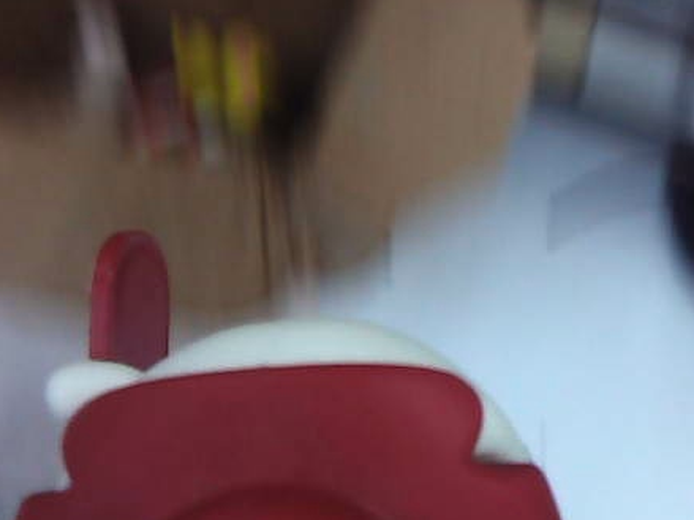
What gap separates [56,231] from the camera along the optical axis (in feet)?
0.767

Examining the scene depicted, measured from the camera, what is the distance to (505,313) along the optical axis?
1.165ft

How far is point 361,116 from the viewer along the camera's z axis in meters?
0.231

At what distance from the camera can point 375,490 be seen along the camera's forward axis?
7.4 cm

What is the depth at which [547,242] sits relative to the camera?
0.371 meters

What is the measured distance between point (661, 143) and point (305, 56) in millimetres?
177

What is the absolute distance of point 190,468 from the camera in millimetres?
76

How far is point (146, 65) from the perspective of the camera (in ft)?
1.181

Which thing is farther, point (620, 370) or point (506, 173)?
point (506, 173)

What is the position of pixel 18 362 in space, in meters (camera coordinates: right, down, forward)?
(-0.157, 0.049, 0.352)

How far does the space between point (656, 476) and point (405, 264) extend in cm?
15.3

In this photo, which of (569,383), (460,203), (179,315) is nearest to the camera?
(179,315)

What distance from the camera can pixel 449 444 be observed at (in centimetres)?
7.6

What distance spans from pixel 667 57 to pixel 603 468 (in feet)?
0.616

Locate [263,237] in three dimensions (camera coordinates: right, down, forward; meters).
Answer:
(-0.026, -0.007, 0.221)

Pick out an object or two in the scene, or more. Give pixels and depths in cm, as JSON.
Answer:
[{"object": "blurred paper box", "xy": [103, 152], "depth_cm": 23.9}]

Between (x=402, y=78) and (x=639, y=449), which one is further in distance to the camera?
(x=639, y=449)

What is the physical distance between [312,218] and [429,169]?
0.041m
